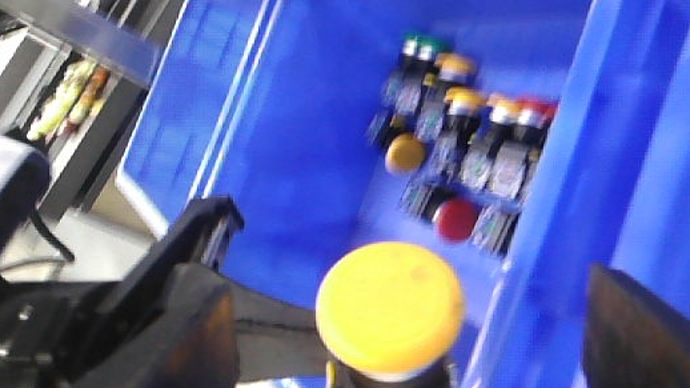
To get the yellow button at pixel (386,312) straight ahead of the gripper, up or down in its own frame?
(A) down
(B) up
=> (A)
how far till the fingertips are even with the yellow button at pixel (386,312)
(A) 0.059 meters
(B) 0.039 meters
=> (B)
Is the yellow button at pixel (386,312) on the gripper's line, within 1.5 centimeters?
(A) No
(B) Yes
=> (A)
